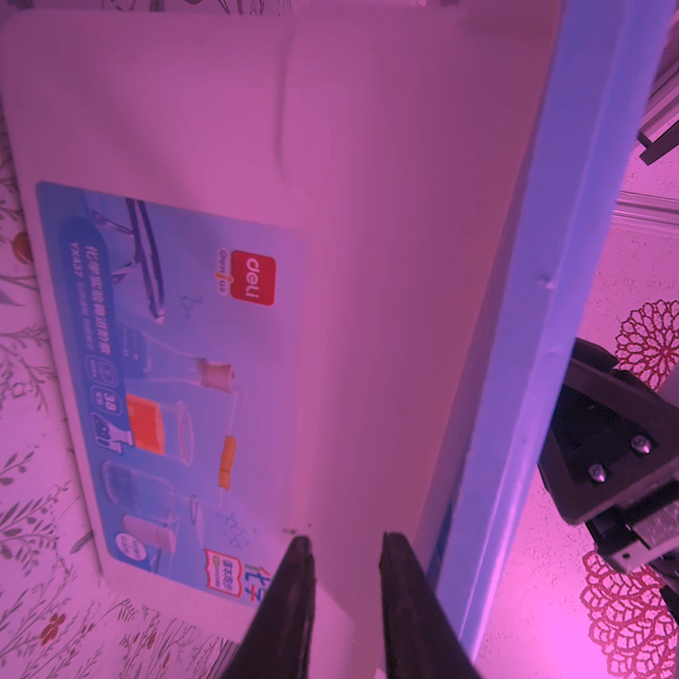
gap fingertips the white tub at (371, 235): 79 mm
